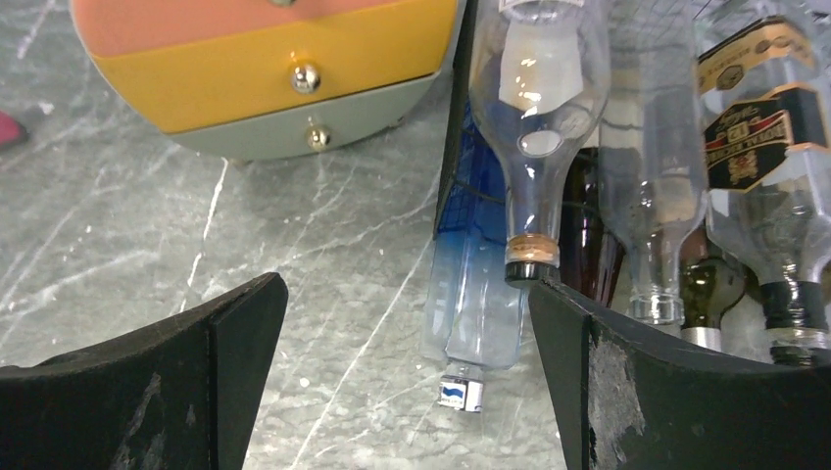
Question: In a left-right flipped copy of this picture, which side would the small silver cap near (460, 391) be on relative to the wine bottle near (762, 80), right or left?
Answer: right

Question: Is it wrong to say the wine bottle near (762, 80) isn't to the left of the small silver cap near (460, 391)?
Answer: no

